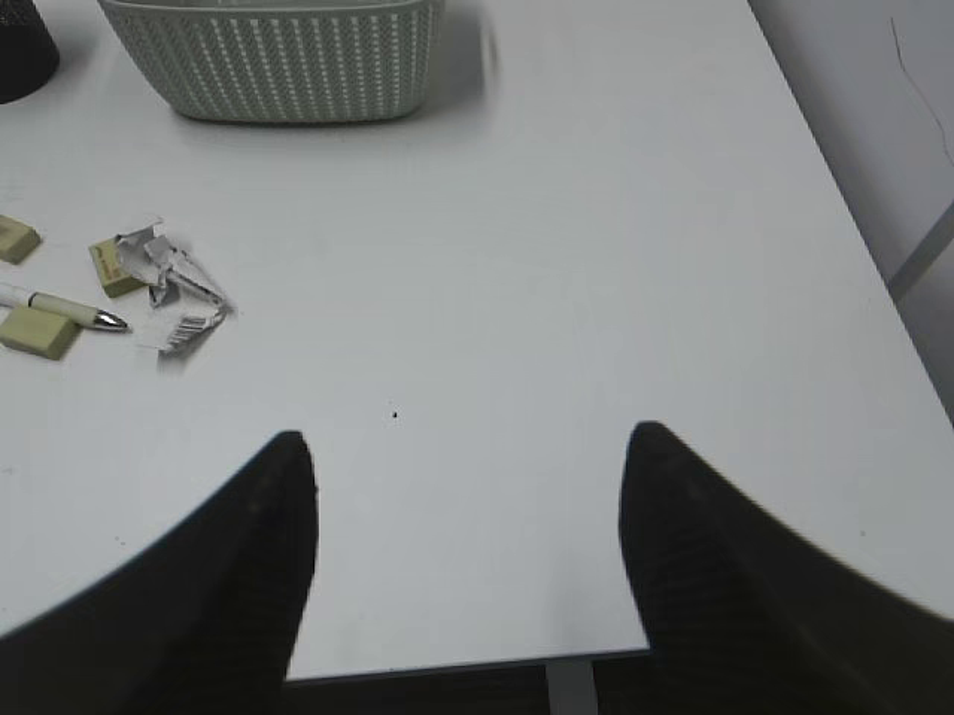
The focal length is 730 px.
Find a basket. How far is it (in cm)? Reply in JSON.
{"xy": [227, 60], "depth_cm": 42.9}
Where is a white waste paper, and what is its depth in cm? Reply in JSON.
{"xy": [146, 253], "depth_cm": 39.2}
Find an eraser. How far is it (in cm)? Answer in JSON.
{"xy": [32, 331], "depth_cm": 38.1}
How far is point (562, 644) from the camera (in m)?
0.309
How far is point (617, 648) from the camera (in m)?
0.308
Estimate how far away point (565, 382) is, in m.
0.377
